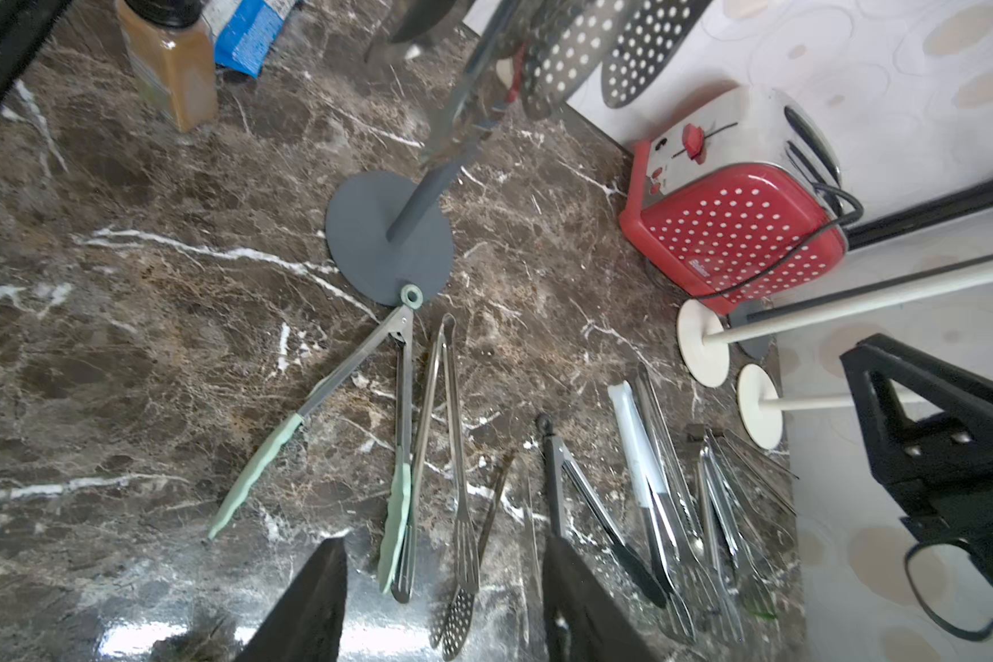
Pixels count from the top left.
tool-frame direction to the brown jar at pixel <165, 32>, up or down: up
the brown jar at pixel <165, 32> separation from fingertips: 33.3 centimeters
